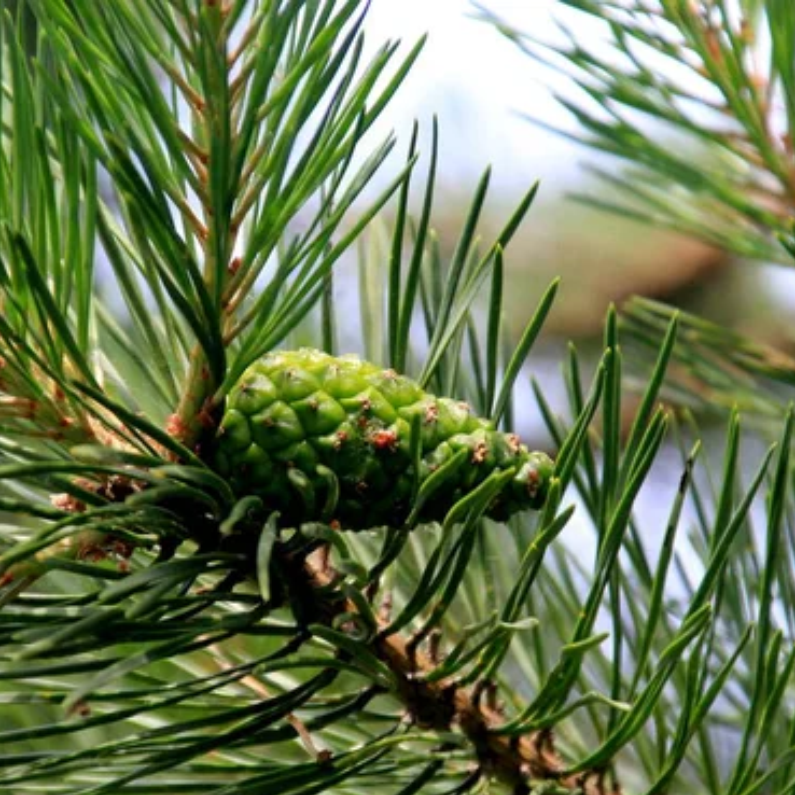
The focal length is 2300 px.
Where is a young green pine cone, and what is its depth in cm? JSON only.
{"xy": [360, 444], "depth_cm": 30.1}
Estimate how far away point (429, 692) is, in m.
0.333
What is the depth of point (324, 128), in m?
0.302
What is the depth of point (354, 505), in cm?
30.3
